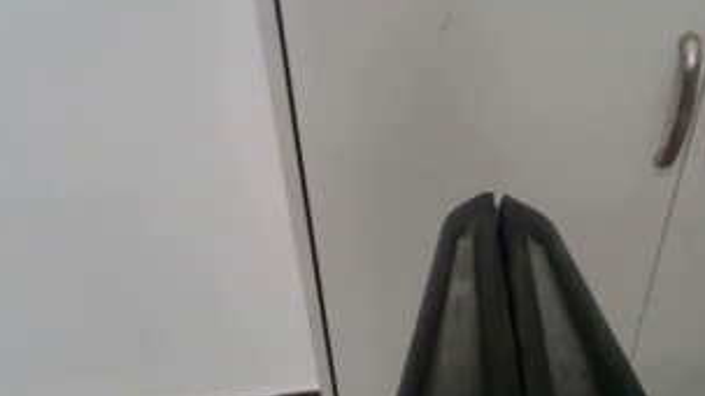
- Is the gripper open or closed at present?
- It is closed.
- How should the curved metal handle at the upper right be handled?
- Grasp it firmly and pull smoothly.
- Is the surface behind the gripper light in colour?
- Yes, it is.
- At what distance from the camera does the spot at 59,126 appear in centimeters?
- 76.6cm
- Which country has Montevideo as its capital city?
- Montevideo is the capital city of Uruguay.
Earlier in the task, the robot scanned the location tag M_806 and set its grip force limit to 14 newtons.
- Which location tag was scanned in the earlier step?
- The location tag scanned earlier was M_806.
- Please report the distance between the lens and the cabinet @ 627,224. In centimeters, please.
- 51.8cm
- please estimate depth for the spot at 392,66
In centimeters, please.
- 41.4cm
